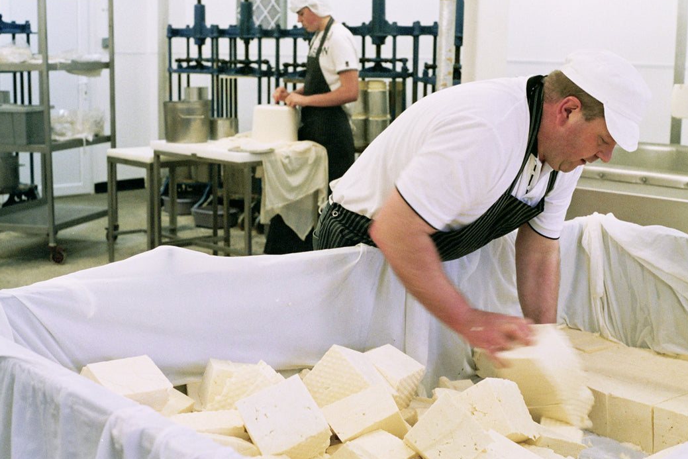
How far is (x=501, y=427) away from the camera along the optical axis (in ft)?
5.72

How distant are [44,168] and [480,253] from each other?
14.0ft

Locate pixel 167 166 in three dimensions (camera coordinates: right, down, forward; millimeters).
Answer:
(-1045, -373, 4678)

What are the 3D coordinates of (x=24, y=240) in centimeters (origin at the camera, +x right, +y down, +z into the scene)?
(-219, 7, 540)

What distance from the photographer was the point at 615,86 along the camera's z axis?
159cm

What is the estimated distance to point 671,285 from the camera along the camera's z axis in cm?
231

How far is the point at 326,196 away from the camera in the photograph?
167 inches

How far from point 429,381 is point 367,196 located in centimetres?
56

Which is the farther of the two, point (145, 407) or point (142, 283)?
point (142, 283)

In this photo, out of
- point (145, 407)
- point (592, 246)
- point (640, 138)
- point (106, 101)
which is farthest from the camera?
point (106, 101)

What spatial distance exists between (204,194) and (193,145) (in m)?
1.82

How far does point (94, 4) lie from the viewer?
6.83 meters

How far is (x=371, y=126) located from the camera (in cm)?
466

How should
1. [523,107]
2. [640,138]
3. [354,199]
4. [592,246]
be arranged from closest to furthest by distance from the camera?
[523,107] < [354,199] < [592,246] < [640,138]

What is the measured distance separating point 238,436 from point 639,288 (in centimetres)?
138

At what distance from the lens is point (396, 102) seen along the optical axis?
186 inches

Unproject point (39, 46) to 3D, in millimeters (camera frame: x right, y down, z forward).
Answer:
(-1830, -1102, 4737)

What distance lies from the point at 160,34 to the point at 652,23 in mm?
4283

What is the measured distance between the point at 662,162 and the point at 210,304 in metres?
2.18

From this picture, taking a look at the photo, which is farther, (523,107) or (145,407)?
(523,107)

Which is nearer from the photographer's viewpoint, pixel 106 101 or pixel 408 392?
pixel 408 392

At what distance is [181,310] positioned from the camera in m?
1.78

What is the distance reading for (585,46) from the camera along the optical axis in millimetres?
5181
